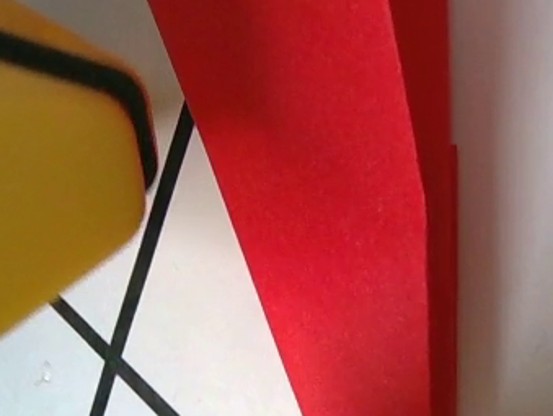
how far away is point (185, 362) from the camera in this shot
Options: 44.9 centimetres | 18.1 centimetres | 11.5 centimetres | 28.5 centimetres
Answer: 11.5 centimetres
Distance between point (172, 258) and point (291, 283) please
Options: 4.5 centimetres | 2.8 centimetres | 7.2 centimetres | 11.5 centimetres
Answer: 2.8 centimetres
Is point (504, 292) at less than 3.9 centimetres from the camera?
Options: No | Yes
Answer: No
